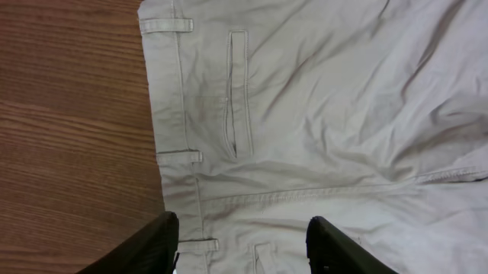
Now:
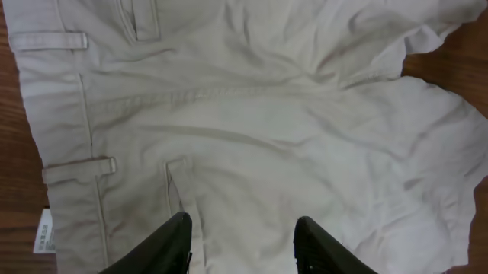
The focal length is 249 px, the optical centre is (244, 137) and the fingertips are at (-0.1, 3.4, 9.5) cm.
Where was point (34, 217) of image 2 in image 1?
out of view
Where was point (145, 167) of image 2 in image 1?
[239, 248]
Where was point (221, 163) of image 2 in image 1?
[299, 248]
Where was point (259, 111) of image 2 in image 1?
[333, 206]
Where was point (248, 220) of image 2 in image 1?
out of view
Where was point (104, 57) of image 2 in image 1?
[212, 167]
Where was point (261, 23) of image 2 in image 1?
[338, 129]
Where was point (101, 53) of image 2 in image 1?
[211, 165]
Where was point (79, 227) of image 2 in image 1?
out of view
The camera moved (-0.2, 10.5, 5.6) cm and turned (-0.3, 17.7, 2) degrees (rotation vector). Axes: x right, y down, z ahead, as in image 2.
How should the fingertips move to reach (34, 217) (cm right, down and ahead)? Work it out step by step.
Same point in image 1: out of view, so can't triangulate
Estimated depth ≈ 20.2 cm
Right of the camera ≈ -17.3 cm
Down from the camera ≈ 6.6 cm
From the fingertips = (right, down, depth) - fingertips = (-17.3, 6.6, 20.2) - (-0.1, 3.4, 9.5) = (-17.2, 3.2, 10.7) cm
Would the fingertips close on that exact spot? no
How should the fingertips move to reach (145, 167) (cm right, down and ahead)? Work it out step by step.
Same point in image 1: (239, 248)
Lens distortion: small
With the camera's turn undone = (239, 248) rotated by (0.3, -17.7, -2) degrees = (163, 254)
Shift in y = 254 - 167 = 87 px
Pixels from centre = 254 - 137 = 117 px
Depth = (focal length · move down - pixels from centre · move ahead) / shift = (249 · 10.5 - 117 · 5.6) / 87 = (2614.5 - 655.2) / 87 = 1959.3 / 87 = 22.5 cm
Right of the camera = (x - centre x) · depth / focal length = (145 - 244) · 22.5 / 249 = -8.9 cm
Down from the camera = (y - centre y) · depth / focal length = (167 - 137) · 22.5 / 249 = 2.7 cm
From the fingertips = (right, down, depth) - fingertips = (-8.9, 2.7, 22.5) - (-0.1, 3.4, 9.5) = (-8.8, -0.7, 13.0) cm
Would the fingertips close on that exact spot? no
